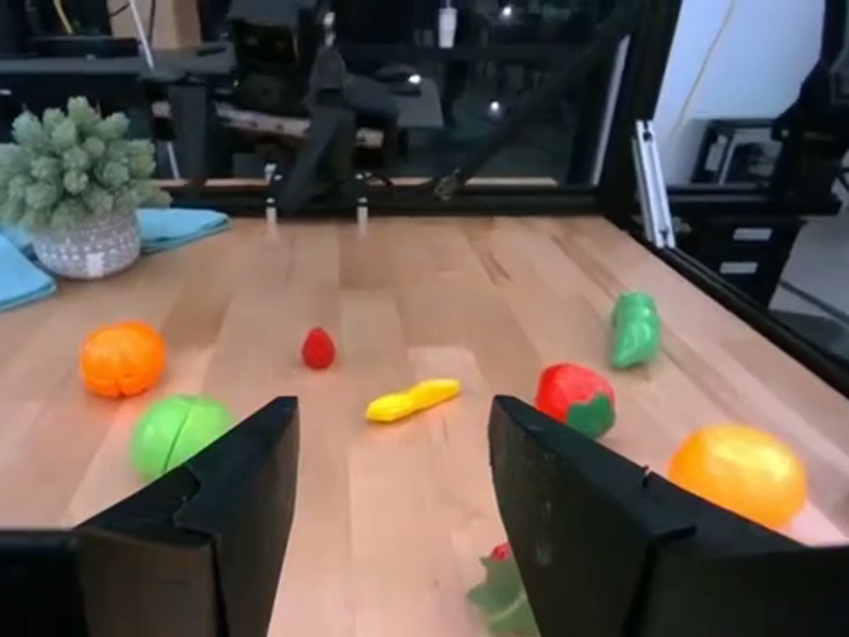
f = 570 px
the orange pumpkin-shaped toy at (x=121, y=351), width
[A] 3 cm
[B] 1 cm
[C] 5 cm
[C] 5 cm
